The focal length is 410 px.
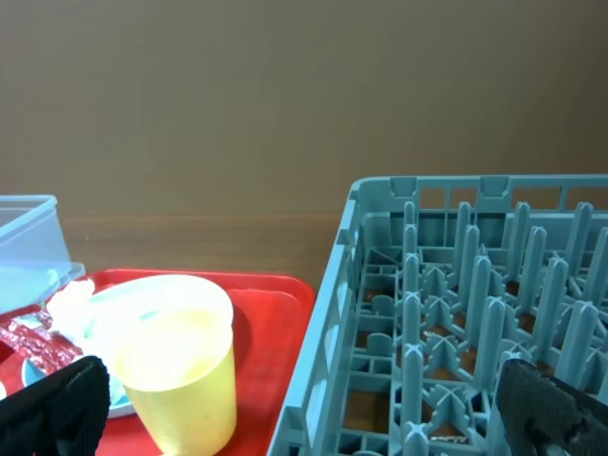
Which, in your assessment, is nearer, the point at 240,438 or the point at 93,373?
the point at 93,373

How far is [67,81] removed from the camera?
1.966 ft

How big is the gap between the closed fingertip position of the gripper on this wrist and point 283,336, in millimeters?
302

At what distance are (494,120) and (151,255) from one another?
0.487 m

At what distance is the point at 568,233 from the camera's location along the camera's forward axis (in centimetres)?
41.5

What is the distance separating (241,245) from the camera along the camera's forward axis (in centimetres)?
56.4

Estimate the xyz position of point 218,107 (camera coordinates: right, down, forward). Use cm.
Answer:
(-12.0, -17.1, 57.9)

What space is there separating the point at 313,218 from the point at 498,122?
282 mm

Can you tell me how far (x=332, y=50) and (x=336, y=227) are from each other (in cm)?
23.6

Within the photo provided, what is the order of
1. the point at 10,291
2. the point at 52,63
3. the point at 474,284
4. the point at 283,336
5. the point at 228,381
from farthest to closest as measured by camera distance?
1. the point at 52,63
2. the point at 10,291
3. the point at 283,336
4. the point at 474,284
5. the point at 228,381

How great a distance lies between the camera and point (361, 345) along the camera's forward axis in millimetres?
358

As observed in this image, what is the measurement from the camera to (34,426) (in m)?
0.069

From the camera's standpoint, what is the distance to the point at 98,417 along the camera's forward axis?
0.296 feet

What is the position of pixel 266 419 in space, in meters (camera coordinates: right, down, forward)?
(-0.028, 0.144, 0.307)

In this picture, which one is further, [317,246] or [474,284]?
[317,246]

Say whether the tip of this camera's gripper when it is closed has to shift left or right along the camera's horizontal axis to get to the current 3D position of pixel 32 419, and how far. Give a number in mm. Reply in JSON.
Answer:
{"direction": "left", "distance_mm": 46}

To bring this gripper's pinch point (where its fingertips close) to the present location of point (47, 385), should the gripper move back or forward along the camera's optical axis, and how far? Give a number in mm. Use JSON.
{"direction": "back", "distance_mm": 20}

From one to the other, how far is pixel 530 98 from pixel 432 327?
33.4cm

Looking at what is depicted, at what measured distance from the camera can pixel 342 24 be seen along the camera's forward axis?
1.670 feet

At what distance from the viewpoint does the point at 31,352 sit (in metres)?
0.349

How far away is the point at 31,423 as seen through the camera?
0.225ft

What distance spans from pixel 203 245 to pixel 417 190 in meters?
0.299

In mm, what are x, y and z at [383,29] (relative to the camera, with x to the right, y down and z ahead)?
(98, -245, 505)

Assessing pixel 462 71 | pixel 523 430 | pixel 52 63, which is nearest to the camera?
pixel 523 430

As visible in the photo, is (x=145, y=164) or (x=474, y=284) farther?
(x=145, y=164)

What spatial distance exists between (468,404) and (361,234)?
19.7 cm

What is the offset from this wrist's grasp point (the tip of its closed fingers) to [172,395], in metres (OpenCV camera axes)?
(-0.075, 0.062, 0.140)
